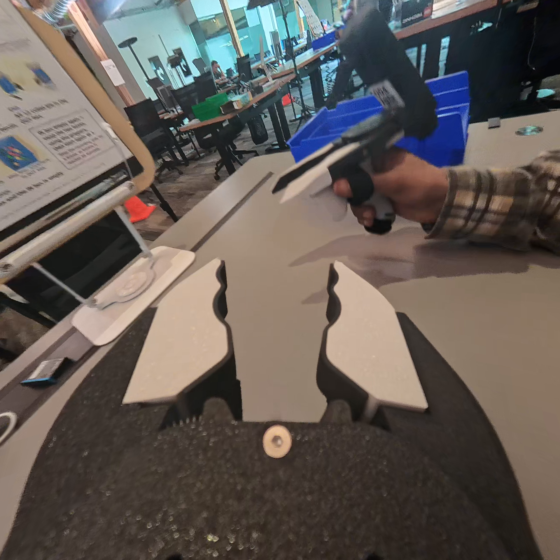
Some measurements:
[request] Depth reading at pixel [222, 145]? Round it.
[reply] ~2.36 m
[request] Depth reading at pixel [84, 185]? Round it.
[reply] ~0.34 m
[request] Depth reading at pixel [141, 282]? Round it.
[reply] ~0.45 m
